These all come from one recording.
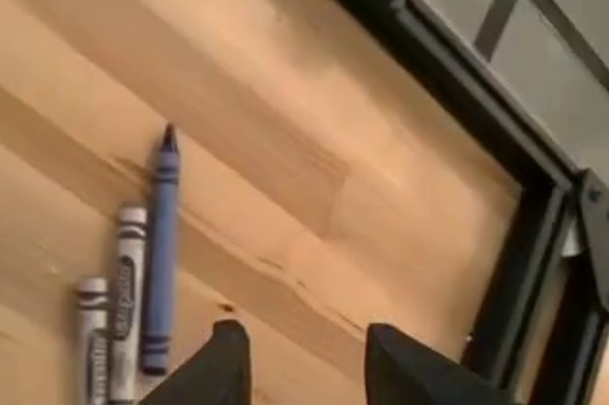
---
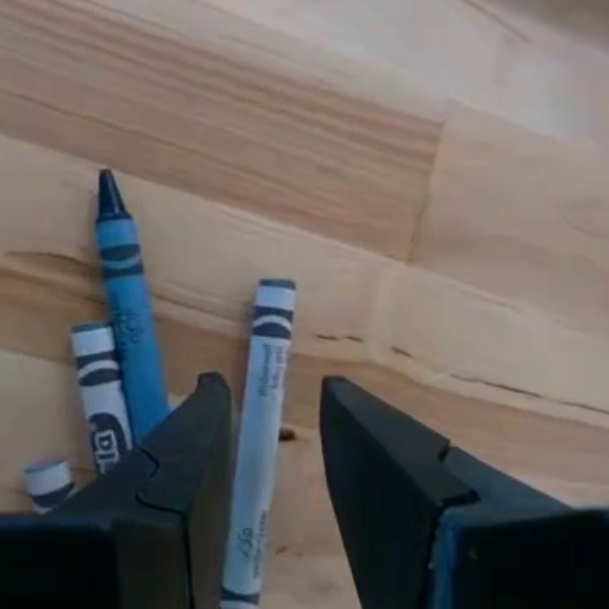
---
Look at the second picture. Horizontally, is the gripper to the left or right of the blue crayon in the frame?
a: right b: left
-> a
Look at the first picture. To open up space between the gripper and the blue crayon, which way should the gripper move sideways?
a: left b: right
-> b
